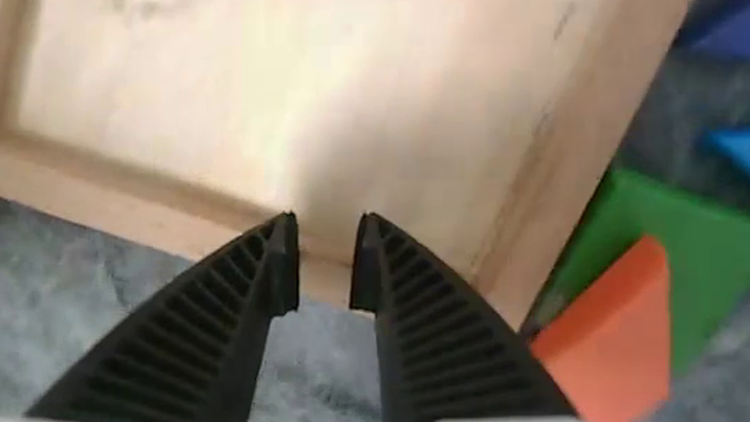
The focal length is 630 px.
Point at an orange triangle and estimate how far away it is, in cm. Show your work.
Pixel: (603, 337)
Edges: (585, 291), (669, 384)
Size in pixels = √((669 - 585)² + (384 - 291)²) = 125 px
True size ≈ 2.5 cm
Depth = focal length × true size / size in pixels = 630 × 2.5 / 125 = 12.6 cm
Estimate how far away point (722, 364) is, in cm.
14.0
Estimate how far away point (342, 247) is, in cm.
13.0
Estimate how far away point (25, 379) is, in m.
0.14
